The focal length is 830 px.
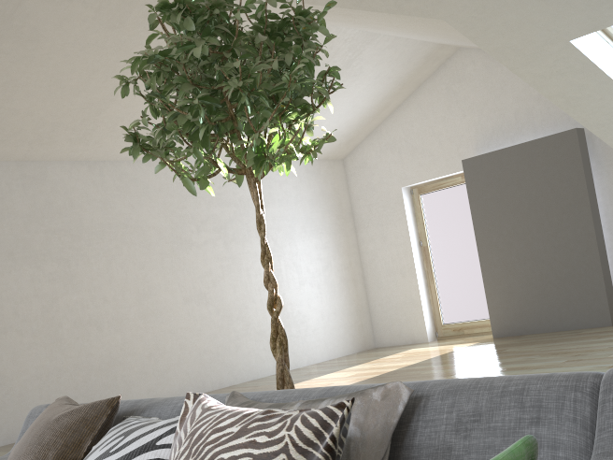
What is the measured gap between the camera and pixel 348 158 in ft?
39.5

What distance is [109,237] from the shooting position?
9.34 m

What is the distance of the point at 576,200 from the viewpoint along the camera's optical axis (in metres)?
9.11

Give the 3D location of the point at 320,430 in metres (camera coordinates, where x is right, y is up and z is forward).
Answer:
(0.03, -0.38, 1.58)

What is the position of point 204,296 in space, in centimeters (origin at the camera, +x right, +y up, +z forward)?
(-121, -80, 1004)

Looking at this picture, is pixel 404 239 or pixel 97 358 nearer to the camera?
pixel 97 358

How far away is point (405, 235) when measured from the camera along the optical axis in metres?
11.4

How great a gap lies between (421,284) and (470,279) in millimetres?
737

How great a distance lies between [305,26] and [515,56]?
4.17 meters

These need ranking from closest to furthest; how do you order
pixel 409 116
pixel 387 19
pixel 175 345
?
pixel 387 19 → pixel 175 345 → pixel 409 116

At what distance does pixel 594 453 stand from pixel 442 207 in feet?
32.3

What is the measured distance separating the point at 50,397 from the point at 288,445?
755 cm

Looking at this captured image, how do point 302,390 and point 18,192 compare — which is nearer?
point 302,390

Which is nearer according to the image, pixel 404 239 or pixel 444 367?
pixel 444 367

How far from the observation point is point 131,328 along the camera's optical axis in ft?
30.6

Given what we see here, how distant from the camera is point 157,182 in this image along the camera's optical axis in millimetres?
9884

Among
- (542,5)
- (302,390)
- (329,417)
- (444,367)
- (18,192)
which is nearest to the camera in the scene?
(329,417)

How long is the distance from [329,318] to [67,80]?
4.95m

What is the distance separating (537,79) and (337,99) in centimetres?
393

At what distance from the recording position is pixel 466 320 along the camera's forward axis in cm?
1095

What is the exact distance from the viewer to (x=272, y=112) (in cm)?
276

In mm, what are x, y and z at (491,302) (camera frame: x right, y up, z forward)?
(2276, -890, 10011)

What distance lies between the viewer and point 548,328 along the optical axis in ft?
31.0
